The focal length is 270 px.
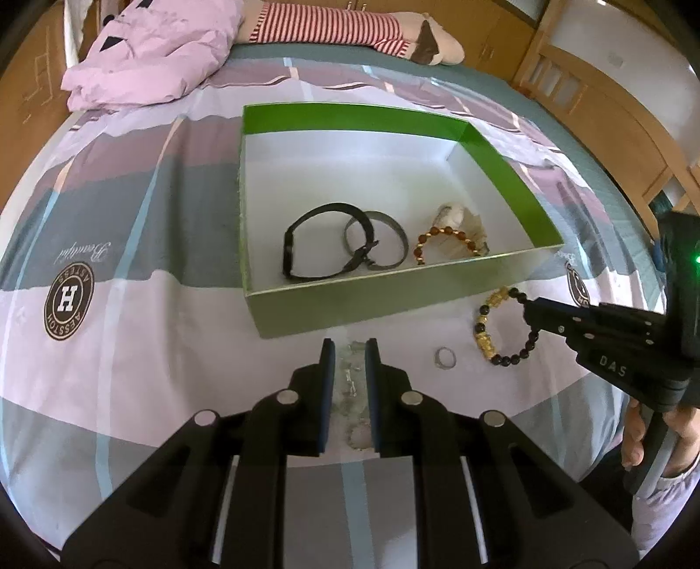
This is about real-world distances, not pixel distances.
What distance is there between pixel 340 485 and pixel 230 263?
181 mm

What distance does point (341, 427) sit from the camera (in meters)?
0.156

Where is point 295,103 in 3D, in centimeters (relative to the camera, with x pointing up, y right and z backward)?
(16.9, -5.2, -21.6)

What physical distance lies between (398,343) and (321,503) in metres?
0.128

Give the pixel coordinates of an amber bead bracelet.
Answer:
(442,243)

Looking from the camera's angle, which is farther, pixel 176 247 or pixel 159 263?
pixel 176 247

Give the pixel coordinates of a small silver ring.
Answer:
[445, 358]

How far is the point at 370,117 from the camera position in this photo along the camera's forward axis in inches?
9.89

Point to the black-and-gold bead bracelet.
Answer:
[508,328]

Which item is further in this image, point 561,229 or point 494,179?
point 561,229

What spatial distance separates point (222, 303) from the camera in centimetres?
18.1

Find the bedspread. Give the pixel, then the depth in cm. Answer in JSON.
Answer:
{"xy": [145, 333], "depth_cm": 15.4}

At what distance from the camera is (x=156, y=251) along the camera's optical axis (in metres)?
0.174

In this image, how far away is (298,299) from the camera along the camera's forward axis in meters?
0.134

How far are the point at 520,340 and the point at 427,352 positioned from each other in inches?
4.15

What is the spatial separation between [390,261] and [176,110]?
0.418 metres

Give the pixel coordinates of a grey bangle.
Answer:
(381, 241)

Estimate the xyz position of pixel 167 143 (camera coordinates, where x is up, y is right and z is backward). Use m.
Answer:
(0.166, -0.225, -0.245)

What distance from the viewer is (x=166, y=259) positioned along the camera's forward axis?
172mm

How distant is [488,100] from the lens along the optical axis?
21.65 inches

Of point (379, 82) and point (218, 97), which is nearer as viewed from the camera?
point (218, 97)

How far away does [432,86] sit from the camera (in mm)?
520

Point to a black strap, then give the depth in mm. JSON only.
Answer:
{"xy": [324, 245], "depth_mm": 223}
